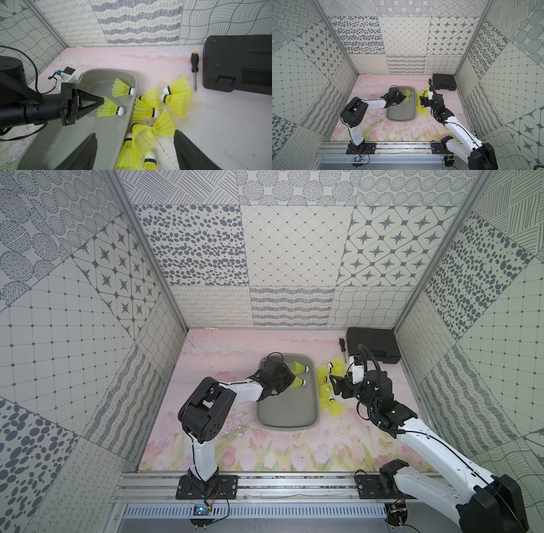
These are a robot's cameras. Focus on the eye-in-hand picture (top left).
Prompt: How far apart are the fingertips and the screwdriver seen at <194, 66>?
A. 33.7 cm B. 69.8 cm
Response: A

